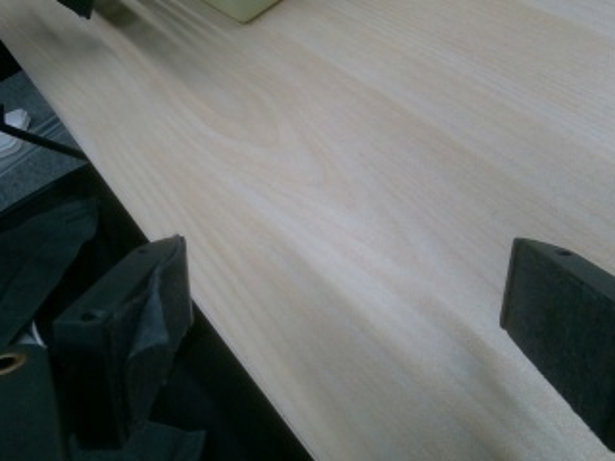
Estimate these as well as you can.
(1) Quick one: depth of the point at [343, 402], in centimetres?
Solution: 12.1 cm.
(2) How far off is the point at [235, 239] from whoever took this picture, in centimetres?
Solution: 15.5 cm.
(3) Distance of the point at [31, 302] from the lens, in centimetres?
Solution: 24.5 cm.
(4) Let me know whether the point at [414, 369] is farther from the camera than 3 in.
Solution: Yes.
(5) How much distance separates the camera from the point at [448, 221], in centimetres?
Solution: 14.3 cm.
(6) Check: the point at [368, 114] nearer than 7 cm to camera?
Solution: No.
